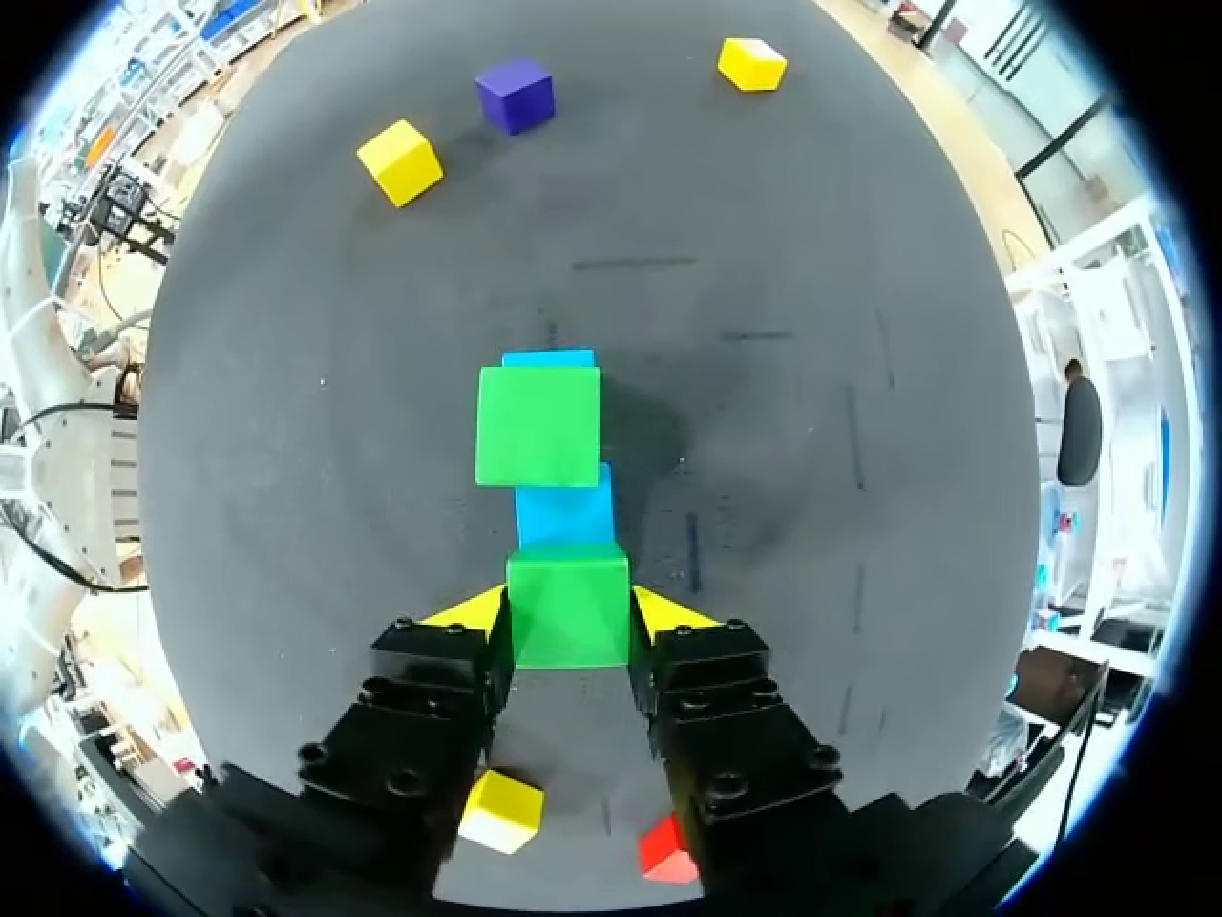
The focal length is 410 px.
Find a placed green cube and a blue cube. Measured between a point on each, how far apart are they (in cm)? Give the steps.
Placed green cube: at (539, 425), depth ≈ 9.7 cm
Blue cube: at (564, 511), depth ≈ 12.5 cm
Difference across the image ≈ 2.6 cm
Depth difference = 12.5 - 9.7 = 2.8 cm
Distance = √(difference across the image² + depth difference²) = √(2.6² + 2.8²) = 3.8 cm
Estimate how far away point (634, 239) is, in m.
0.16
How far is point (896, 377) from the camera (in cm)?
15.4
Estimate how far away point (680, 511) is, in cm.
15.2
